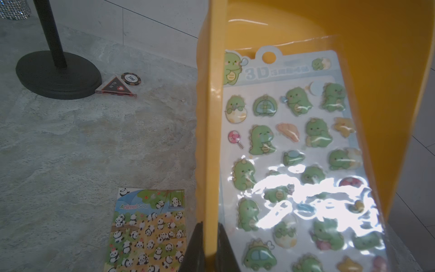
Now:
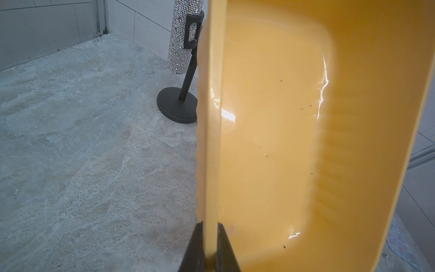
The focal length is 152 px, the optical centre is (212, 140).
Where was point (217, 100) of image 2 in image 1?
moved
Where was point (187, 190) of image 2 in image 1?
[96, 182]
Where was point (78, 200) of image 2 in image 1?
out of view
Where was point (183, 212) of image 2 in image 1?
[94, 210]
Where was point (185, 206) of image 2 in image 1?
[96, 202]
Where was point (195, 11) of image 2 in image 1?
out of view
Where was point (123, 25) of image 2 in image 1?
out of view
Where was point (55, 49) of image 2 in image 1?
out of view
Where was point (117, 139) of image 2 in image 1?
out of view
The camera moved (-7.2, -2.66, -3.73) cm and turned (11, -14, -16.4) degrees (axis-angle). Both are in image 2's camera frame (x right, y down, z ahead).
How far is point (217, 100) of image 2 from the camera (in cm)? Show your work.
Match in image 1: it moved, so can't triangulate
Depth by eye ~ 6.7 cm
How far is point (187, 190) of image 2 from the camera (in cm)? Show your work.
Match in image 1: (96, 182)
Lens distortion: small
With the camera's turn undone = (96, 182) rotated by (-11, 14, 16.4) degrees = (132, 179)
Shift in x = 132 - 187 = -55 px
Pixels from centre = 132 - 212 = -80 px
Depth = (focal length * move right - pixels from centre * move ahead) / shift = (152 * (-7.2) - (-80) * (-3.73)) / (-55) = (-1094.4 - 298.4) / (-55) = -1392.8 / (-55) = 25.3 cm
